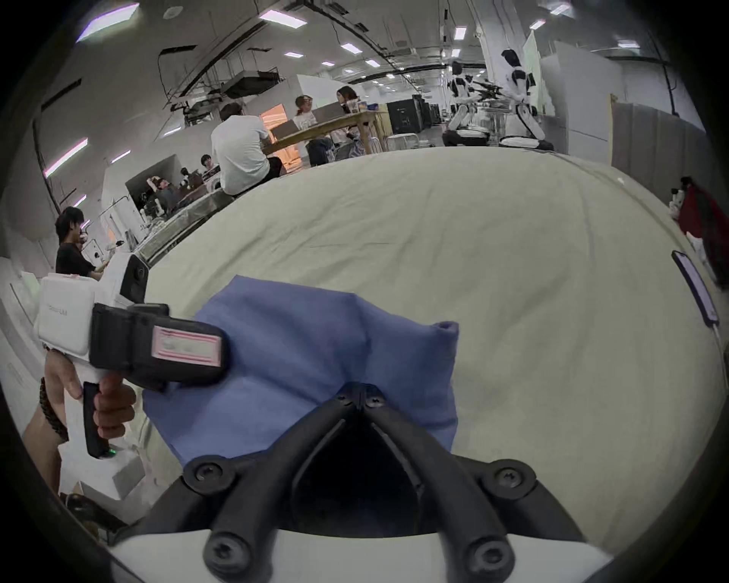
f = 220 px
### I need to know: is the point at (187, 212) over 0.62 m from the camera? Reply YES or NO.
YES

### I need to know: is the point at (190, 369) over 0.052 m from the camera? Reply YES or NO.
YES

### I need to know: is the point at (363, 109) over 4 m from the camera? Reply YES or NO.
NO

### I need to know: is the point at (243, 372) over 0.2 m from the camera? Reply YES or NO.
NO

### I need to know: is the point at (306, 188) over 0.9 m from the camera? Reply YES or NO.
NO

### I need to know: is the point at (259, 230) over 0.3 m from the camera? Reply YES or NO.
YES

